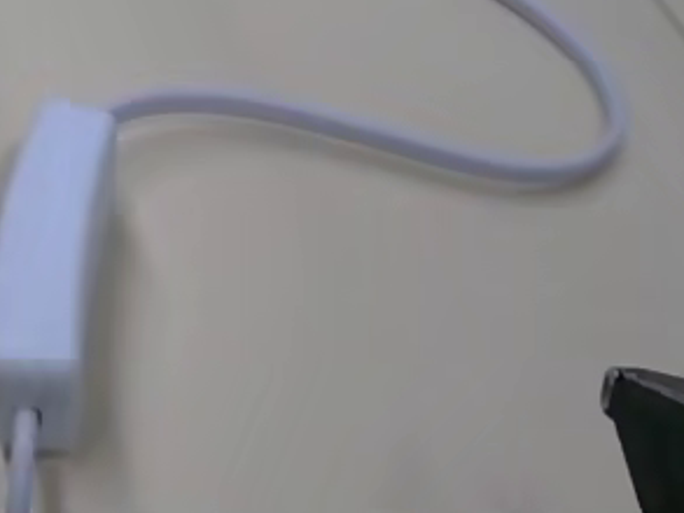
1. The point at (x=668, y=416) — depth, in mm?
Somewhere near 94 mm.
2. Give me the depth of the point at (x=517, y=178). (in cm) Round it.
Roughly 22 cm.
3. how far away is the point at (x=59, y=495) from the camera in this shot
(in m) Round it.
It's about 0.14 m away.
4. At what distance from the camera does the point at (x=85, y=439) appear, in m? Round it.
Maybe 0.15 m.
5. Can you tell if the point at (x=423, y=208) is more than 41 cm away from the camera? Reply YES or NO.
NO
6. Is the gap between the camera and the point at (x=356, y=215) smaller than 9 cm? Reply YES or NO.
NO
